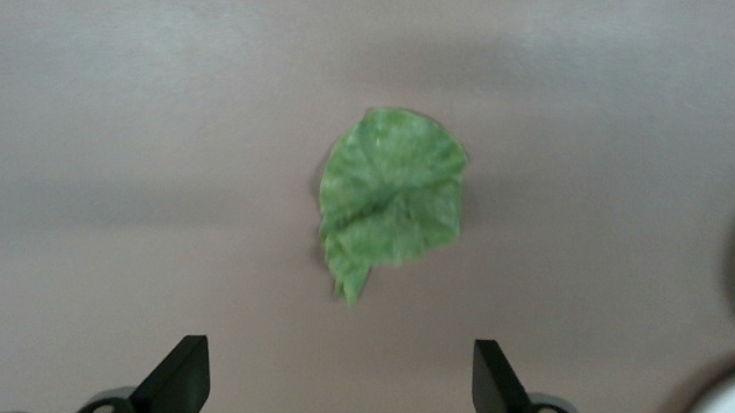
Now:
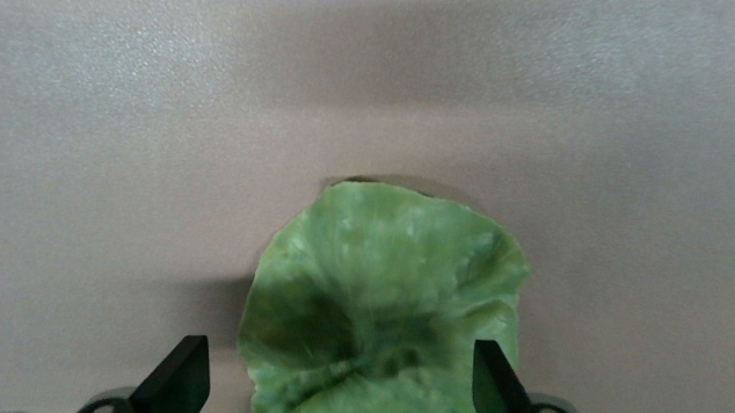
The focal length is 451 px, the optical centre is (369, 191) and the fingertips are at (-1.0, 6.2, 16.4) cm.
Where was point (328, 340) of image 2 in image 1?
[364, 190]
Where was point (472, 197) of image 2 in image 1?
[439, 121]
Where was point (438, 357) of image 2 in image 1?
[419, 203]
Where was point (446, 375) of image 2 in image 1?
[423, 213]
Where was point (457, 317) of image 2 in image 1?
[430, 183]
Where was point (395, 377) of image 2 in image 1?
[398, 212]
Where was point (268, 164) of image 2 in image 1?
[337, 104]
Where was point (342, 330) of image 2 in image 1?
[372, 185]
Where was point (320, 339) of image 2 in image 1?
[360, 190]
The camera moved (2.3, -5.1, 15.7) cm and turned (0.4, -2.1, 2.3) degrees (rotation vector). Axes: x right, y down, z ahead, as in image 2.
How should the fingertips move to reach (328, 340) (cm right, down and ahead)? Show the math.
Same point in image 1: (364, 190)
Lens distortion: small
Without the rotation = (364, 190) rotated by (-0.4, 2.1, -2.3) degrees = (381, 193)
Shift in y = 193 - 340 = -147 px
Pixels from centre = 193 - 191 = 2 px
Depth = (focal length * move down - pixels from centre * move ahead) / shift = (451 * (-5.1) - 2 * 15.7) / (-147) = (-2300.1 - 31.4) / (-147) = -2331.5 / (-147) = 15.9 cm
Right of the camera = (x - centre x) * depth / focal length = (328 - 369) * 15.9 / 451 = -1.4 cm
Down from the camera = (y - centre y) * depth / focal length = (340 - 191) * 15.9 / 451 = 5.3 cm
From the fingertips = (right, down, depth) - fingertips = (-1.4, 5.3, 15.9) - (-1.0, 6.2, 16.4) = (-0.4, -0.9, -0.5) cm
Between the fingers? maybe
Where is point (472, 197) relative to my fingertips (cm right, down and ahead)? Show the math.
Same point in image 1: (439, 121)
Lens distortion: small
Without the rotation = (439, 121) rotated by (-0.4, 2.1, -2.3) degrees = (453, 121)
Shift in y = 121 - 197 = -76 px
Pixels from centre = 121 - 191 = -70 px
Depth = (focal length * move down - pixels from centre * move ahead) / shift = (451 * (-5.1) - (-70) * 15.7) / (-76) = (-2300.1 - (-1099)) / (-76) = -1201.1 / (-76) = 15.8 cm
Right of the camera = (x - centre x) * depth / focal length = (472 - 369) * 15.8 / 451 = 3.6 cm
Down from the camera = (y - centre y) * depth / focal length = (197 - 191) * 15.8 / 451 = 0.2 cm
From the fingertips = (right, down, depth) - fingertips = (3.6, 0.2, 15.8) - (-1.0, 6.2, 16.4) = (4.6, -6.0, -0.6) cm
Between the fingers? no
